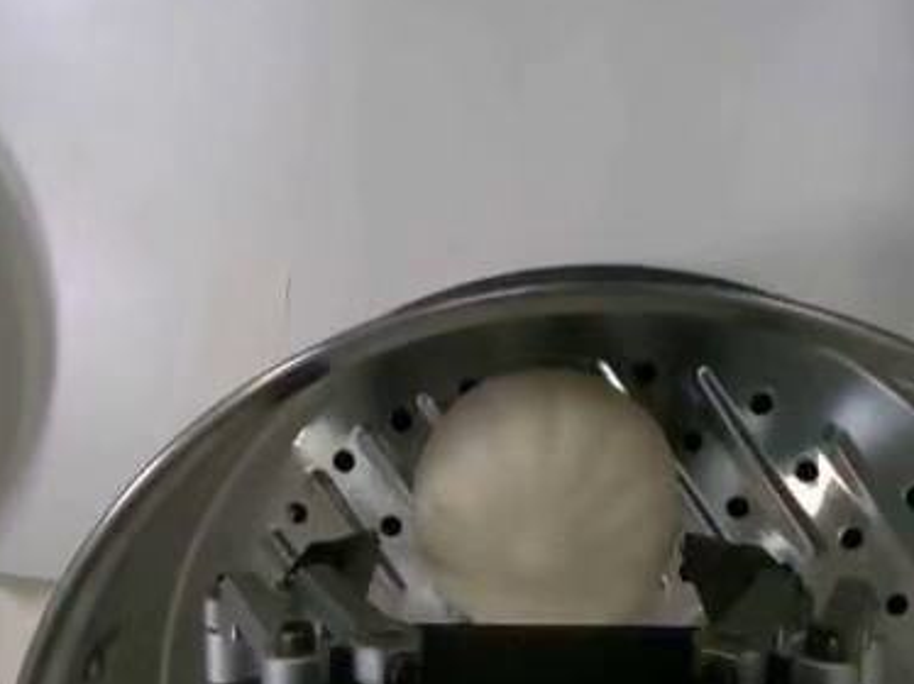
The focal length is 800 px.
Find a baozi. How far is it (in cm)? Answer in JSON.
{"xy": [543, 494], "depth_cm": 20.4}
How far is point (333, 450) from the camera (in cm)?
24.8
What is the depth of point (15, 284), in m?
0.40
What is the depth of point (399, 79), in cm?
37.6
